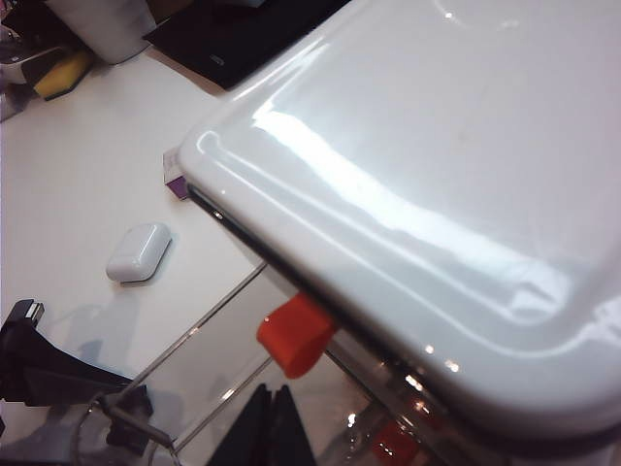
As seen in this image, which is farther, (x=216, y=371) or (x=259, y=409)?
(x=216, y=371)

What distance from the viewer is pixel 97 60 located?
880 millimetres

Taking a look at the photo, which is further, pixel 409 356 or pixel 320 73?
pixel 320 73

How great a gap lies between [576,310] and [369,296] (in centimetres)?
3.1

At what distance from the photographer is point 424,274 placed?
0.245ft

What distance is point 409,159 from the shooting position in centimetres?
9.5

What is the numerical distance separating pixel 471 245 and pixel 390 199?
0.066 ft

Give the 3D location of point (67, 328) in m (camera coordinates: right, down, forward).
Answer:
(-0.204, 0.080, 0.364)

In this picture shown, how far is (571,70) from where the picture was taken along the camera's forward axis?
0.309ft

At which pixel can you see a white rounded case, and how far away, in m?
(140,252), 0.359 m

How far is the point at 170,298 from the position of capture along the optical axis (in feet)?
1.117

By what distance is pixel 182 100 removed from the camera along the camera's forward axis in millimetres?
590

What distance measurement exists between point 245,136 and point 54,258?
0.401 metres

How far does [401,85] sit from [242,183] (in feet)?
0.159

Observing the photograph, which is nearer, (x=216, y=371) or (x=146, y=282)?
(x=216, y=371)

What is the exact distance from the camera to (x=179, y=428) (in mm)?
262

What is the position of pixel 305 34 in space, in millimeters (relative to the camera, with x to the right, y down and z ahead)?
(-14, -252, 567)

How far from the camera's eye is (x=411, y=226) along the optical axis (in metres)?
0.082
